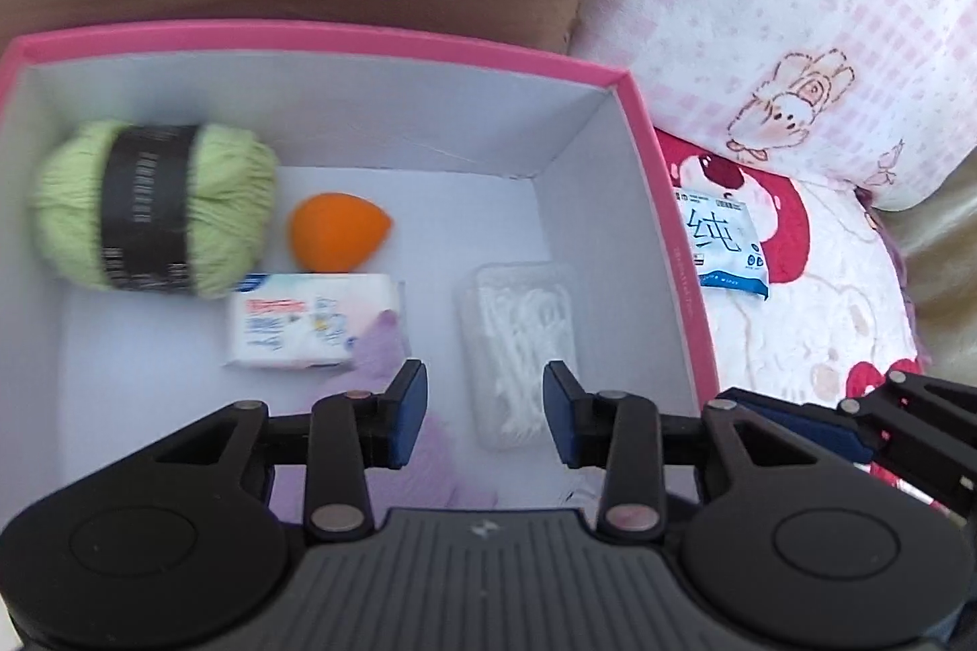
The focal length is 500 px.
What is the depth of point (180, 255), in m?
0.177
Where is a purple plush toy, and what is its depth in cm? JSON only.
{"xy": [374, 373], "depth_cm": 20.7}
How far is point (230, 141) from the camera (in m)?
0.190
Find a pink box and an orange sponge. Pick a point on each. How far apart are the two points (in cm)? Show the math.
Pink box: at (494, 151), depth: about 27.6 cm
Orange sponge: at (336, 230), depth: about 22.7 cm
Offset in the image plane: about 8.8 cm
Depth offset = 27.6 - 22.7 = 4.9 cm
Total distance = sqrt(offset in the image plane^2 + depth offset^2) = sqrt(8.8^2 + 4.9^2) = 10.1 cm
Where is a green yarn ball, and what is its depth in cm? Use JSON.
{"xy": [232, 169], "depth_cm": 18.5}
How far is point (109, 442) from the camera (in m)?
0.179
